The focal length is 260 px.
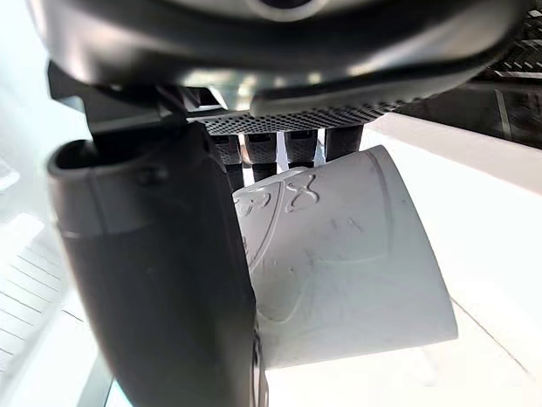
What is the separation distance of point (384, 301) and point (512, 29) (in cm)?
6.7

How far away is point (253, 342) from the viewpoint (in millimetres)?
75

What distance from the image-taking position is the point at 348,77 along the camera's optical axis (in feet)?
0.164

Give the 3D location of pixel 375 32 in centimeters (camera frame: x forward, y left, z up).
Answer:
(4.3, -1.7, 2.7)

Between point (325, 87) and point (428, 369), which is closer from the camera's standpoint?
point (325, 87)

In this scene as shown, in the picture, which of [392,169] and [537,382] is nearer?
[392,169]

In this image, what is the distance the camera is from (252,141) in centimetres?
12.6

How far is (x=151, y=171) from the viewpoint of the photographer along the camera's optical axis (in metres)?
0.045

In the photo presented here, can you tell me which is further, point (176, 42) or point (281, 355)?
point (281, 355)

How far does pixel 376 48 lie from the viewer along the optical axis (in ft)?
0.148

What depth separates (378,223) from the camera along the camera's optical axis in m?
0.088

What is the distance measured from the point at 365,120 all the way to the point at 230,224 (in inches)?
2.47

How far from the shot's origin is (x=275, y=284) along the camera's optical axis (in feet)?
0.298

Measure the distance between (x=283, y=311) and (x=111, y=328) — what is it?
5.1 centimetres

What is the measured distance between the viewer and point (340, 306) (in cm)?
7.9

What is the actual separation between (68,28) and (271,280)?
0.264 ft

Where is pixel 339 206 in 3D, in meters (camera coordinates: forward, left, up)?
(0.097, -0.025, -0.001)

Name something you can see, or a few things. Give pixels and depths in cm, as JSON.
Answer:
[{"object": "cup", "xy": [349, 258], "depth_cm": 8.5}]
